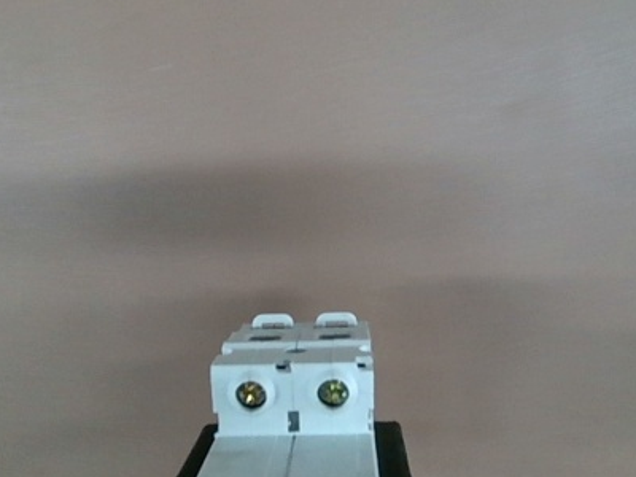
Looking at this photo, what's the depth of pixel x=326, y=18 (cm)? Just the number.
22
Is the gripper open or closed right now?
Closed around an object
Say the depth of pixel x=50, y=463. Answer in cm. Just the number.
26
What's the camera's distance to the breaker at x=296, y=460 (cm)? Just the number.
13
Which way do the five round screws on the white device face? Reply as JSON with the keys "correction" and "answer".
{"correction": "Only two round screws are visible, not five.", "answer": "The two screws face the camera."}
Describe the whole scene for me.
A white two-part device that looks like a circuit breaker sits at the bottom of the view, with two metal screws facing the camera and dark gripper parts on either side of it. Behind it is a plain brownish surface with soft, blurry shadows and nothing else on it.
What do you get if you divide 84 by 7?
Dividing 84 by 7 gives 12.
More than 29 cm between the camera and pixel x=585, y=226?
No
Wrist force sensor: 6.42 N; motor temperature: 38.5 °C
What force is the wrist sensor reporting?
The wrist force sensor is reporting 6.42 N.
